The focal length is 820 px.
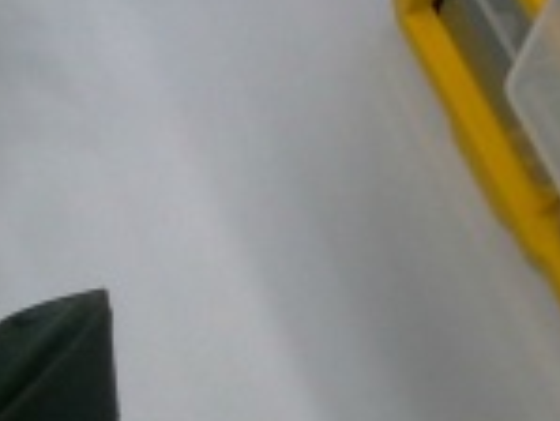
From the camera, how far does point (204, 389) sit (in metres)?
0.378

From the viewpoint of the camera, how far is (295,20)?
0.447 m

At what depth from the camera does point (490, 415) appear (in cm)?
37.5

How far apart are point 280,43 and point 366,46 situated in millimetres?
46

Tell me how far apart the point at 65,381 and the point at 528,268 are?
1.153ft

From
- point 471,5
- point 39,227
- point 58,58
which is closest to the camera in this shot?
point 471,5

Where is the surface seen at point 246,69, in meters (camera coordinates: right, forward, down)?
(-0.016, 0.436, -0.072)

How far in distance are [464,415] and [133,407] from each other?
0.506ft

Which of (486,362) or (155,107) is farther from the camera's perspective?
(155,107)

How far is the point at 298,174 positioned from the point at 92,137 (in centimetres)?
10.4

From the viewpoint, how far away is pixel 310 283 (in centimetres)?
39.6

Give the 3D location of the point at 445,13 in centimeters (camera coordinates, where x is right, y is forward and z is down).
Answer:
(8.3, 41.0, -9.7)

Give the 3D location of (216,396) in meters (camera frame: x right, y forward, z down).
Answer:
(-0.029, 0.376, 0.087)

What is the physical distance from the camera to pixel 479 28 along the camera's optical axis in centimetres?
37.9

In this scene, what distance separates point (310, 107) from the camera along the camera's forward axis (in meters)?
0.429

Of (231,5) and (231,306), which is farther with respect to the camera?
(231,5)

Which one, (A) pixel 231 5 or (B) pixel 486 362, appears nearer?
(B) pixel 486 362

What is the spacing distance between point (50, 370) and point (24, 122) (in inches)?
14.34

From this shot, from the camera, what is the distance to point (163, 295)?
393 mm

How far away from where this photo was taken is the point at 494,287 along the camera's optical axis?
0.396 meters

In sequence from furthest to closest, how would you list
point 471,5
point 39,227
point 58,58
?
point 58,58 → point 39,227 → point 471,5

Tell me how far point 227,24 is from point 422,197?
13.8cm

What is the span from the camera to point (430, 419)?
0.374 metres
